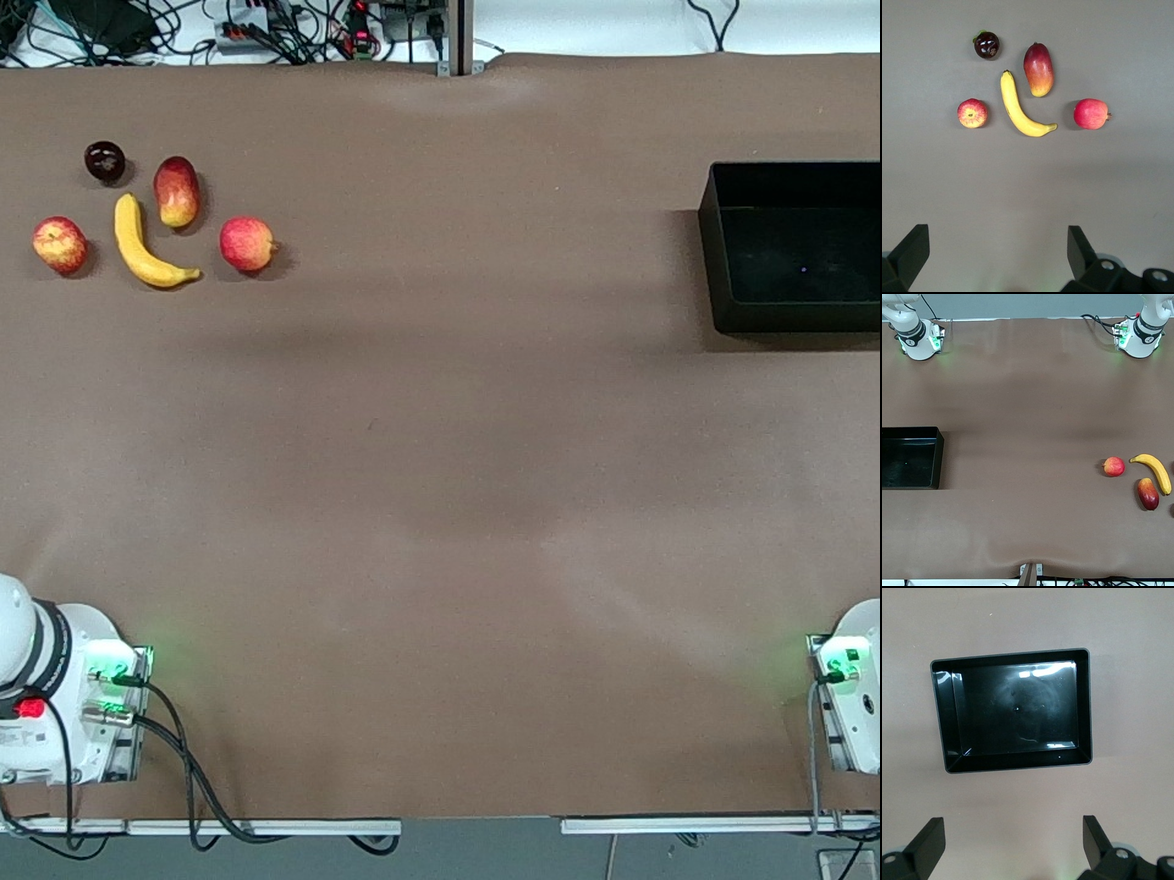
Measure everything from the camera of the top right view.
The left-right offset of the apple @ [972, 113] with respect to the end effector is 9 centimeters to the left.
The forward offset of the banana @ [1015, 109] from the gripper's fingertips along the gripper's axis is 43 centimeters.
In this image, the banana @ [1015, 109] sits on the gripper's right.
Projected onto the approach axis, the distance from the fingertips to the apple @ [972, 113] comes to 41 centimeters.
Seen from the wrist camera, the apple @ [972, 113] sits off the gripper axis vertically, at 11 centimeters up.
